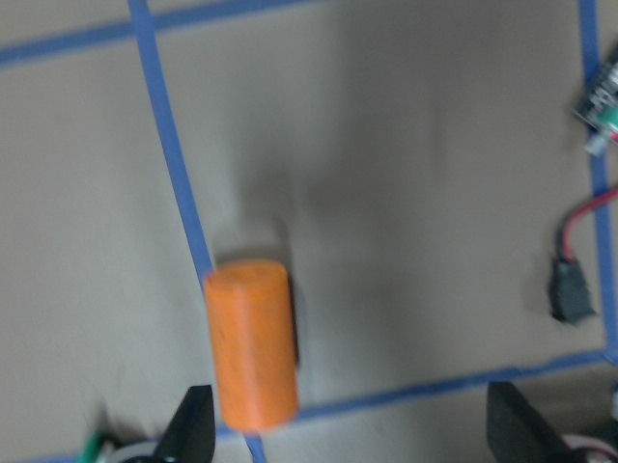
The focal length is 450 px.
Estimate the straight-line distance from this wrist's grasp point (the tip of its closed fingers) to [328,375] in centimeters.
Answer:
12.8

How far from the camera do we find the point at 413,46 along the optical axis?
24.4cm

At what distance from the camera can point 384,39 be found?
243 mm

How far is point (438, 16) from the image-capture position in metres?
0.241

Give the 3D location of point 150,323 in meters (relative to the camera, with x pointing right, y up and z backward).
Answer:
(-0.099, -0.056, -0.275)

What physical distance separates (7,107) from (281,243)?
0.169 metres

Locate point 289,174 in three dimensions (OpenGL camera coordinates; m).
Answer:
(-0.013, 0.034, -0.257)

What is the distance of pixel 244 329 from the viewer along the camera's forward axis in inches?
9.11

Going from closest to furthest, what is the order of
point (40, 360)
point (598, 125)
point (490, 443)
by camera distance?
point (490, 443) < point (598, 125) < point (40, 360)

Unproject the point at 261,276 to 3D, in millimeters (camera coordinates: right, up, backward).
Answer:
(-27, -23, -240)

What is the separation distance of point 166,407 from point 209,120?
182 millimetres

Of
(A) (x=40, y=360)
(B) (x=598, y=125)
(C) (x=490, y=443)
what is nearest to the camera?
(C) (x=490, y=443)

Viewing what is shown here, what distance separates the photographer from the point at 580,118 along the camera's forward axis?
0.253 m

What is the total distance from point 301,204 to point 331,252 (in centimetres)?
3.4

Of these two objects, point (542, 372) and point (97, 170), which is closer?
point (97, 170)

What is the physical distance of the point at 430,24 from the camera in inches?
9.51

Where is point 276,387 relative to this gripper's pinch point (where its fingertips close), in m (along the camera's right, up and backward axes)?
(-0.031, -0.026, -0.083)

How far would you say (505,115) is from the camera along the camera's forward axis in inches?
9.94

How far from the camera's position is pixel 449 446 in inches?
11.63

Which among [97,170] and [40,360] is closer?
[97,170]

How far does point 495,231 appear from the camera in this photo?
10.49 inches

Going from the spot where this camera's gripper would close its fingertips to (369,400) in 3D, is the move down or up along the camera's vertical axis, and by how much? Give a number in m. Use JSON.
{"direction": "down", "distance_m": 0.050}

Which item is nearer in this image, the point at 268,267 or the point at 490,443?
the point at 490,443

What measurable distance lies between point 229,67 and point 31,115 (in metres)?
0.113

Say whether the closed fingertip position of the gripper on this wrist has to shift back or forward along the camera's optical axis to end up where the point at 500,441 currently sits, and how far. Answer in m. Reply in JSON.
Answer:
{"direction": "back", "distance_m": 0.026}

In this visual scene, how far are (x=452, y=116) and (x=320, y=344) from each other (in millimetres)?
157

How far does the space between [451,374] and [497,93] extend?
173mm
